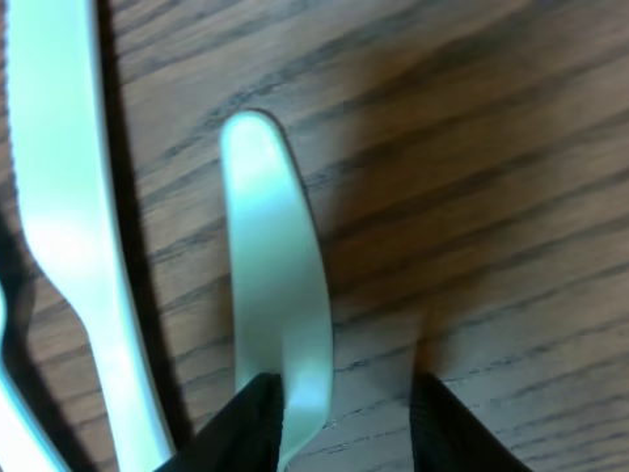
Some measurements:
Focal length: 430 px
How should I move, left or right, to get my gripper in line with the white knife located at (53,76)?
Left.
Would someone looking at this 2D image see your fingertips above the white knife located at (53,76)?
No.
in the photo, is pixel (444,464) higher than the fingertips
No.
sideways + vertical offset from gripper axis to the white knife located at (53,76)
5.2 cm to the left, then 6.5 cm up.
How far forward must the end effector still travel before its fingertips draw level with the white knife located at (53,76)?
1.0 cm.
